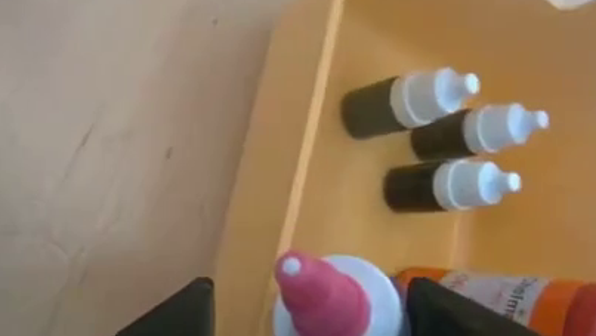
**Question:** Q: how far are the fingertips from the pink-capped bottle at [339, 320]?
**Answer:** 2.4 cm.

